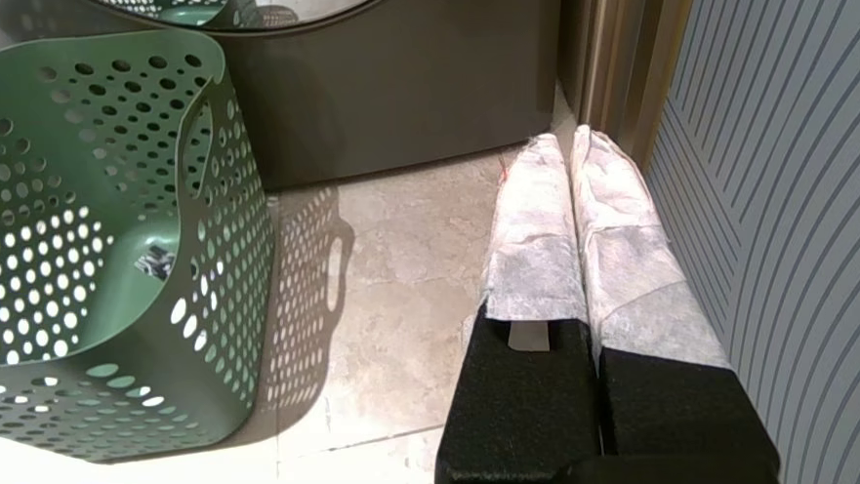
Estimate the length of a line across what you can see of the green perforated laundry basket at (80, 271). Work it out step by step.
Physical size ≈ 42.9 cm
Edges: (80, 39), (80, 457)
Size in pixels = 457 - 39 = 418 px
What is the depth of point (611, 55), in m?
0.306
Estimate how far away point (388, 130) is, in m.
0.849
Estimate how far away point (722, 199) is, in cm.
36.7
